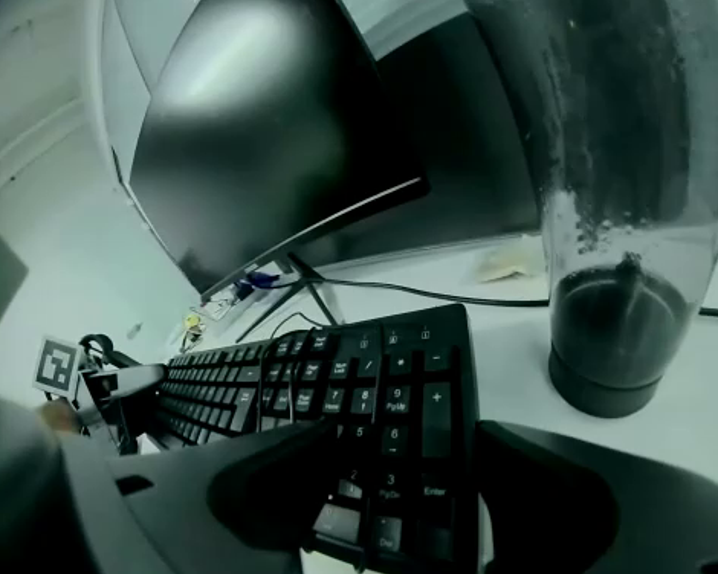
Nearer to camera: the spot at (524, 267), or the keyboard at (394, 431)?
keyboard at (394, 431)
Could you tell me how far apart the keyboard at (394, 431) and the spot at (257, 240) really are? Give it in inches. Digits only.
12.8
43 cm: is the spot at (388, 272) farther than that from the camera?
nope
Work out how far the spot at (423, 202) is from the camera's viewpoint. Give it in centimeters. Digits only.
29.1
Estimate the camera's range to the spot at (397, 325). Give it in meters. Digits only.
0.119
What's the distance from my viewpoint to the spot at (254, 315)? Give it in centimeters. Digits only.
58.6
